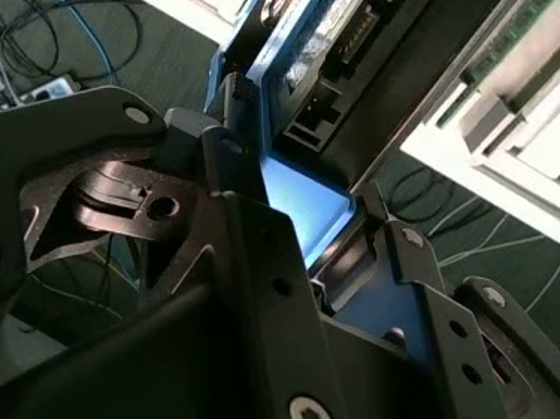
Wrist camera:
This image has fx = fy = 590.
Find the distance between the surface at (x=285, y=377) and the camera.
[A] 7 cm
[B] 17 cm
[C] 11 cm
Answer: A
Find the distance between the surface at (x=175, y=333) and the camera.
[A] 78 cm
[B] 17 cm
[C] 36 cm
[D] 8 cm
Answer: D
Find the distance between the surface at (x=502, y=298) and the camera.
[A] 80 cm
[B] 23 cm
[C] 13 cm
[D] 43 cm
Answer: C
